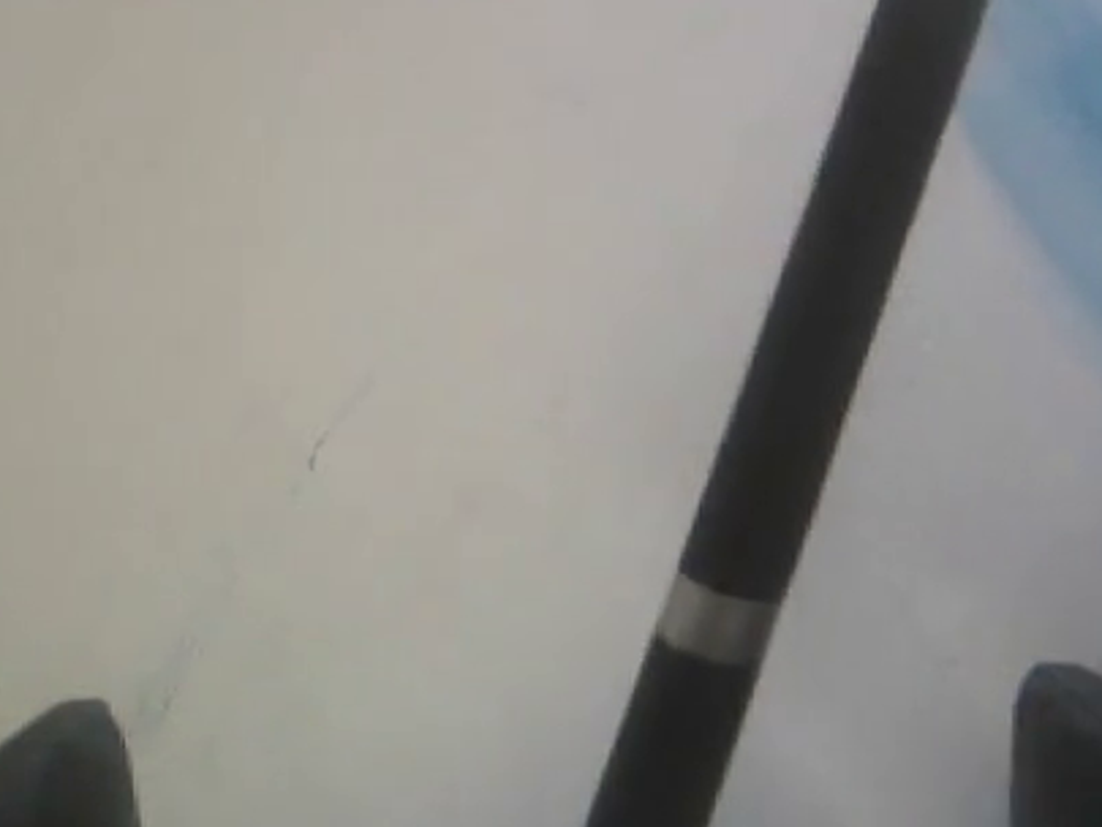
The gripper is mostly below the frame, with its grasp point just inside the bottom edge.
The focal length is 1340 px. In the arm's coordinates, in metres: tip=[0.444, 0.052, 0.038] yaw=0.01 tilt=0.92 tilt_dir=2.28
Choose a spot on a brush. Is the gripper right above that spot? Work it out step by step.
Brush: at (793, 406)
Spot straight below the gripper: (787, 816)
Gap right in the image ≈ 0.026 m
Gap up in the image ≈ 0.032 m
Image right, in the arm's axes = (cos(yaw), sin(yaw)) = (cos(0.01), sin(0.01)) = (1.000, 0.010)
Image up, in the arm's axes = (-sin(yaw), cos(yaw)) = (-0.010, 1.000)
Move = gap right * image right + gap up * image up = 0.026 * (1.000, 0.010) + 0.032 * (-0.010, 1.000) = (0.026, 0.032) m
Goal = tip + move = (0.444, 0.052) + (0.026, 0.032) = (0.470, 0.084) m
Distance to move = sqrt(0.026^2 + 0.032^2) = 0.041 m
Lined up (within 0.02 m)? 0.041 >= 0.02, so no
